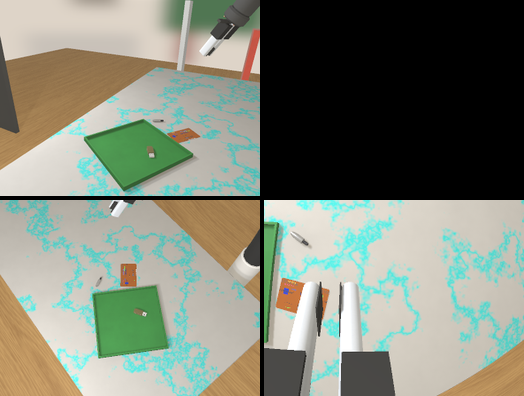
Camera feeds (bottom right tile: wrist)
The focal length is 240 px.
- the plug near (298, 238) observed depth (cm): 36
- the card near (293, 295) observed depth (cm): 38
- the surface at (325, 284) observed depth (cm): 38
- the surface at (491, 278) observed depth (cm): 43
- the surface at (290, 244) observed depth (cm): 37
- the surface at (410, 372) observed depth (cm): 42
